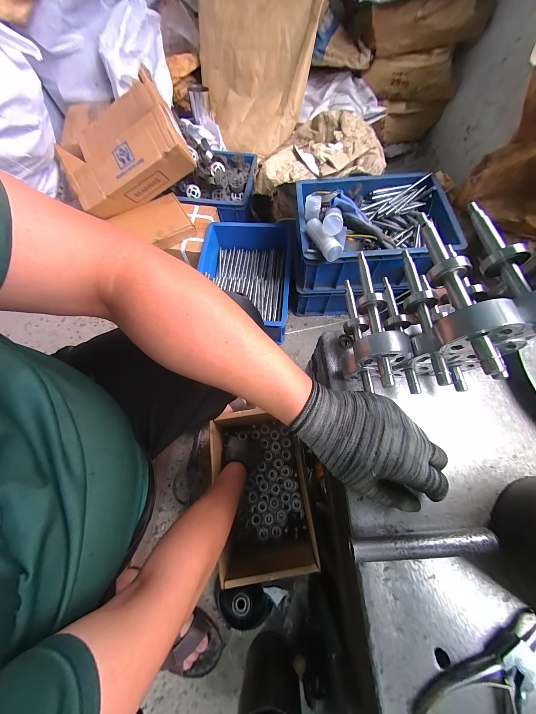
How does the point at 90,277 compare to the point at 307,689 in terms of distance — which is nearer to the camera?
the point at 90,277

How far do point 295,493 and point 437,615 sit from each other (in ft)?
1.418

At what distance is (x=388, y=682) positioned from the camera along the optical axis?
0.213 meters

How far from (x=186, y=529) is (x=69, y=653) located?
0.150 metres

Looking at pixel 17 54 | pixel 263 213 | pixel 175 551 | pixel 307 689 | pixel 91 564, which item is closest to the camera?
pixel 91 564

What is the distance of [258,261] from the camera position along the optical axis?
0.939 m

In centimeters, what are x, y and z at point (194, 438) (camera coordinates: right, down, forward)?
(-22.4, 24.7, 72.5)

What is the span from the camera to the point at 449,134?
102.5cm

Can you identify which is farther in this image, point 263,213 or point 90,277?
point 263,213

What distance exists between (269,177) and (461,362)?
77.6cm

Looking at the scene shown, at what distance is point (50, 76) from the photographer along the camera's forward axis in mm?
1029

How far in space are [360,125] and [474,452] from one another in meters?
1.016

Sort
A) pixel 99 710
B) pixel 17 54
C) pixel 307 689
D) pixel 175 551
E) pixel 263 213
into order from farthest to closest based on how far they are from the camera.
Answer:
pixel 263 213, pixel 17 54, pixel 307 689, pixel 175 551, pixel 99 710

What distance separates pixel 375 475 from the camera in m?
0.219

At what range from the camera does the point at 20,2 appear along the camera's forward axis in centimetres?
78.7

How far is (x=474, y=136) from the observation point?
3.127 feet

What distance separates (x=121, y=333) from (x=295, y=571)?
52.0cm

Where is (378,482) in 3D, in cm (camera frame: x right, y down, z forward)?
(10.7, 12.2, 23.1)

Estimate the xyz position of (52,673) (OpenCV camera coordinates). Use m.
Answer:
(-0.155, 0.228, 0.172)

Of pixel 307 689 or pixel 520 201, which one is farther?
pixel 520 201

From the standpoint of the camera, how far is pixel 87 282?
20.0 centimetres

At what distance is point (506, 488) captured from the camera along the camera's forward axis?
0.263m

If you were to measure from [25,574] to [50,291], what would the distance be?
23.2cm
